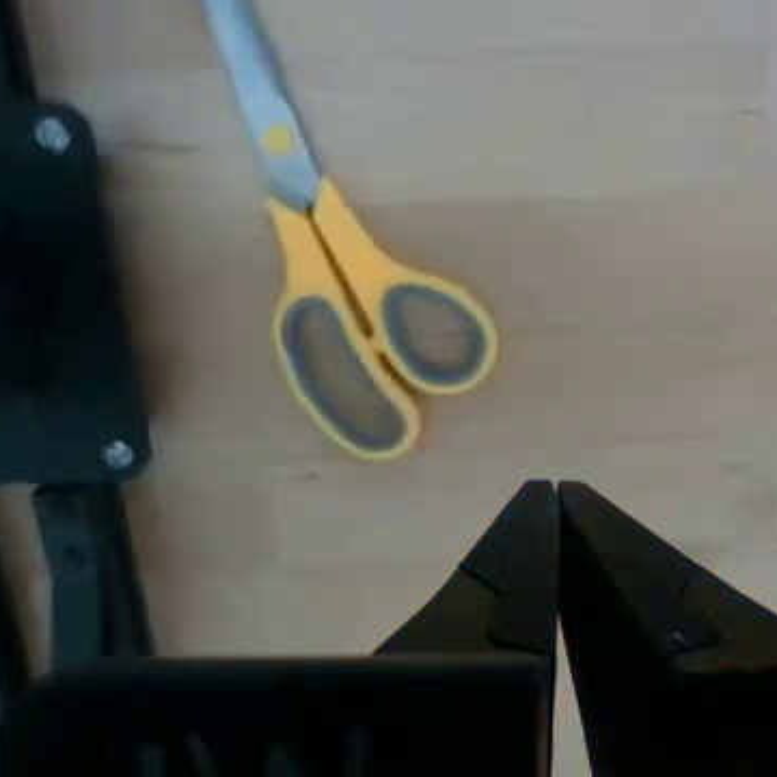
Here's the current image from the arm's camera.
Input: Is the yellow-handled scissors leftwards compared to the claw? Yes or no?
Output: Yes
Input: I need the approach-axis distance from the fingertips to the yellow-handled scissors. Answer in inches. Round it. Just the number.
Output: 6
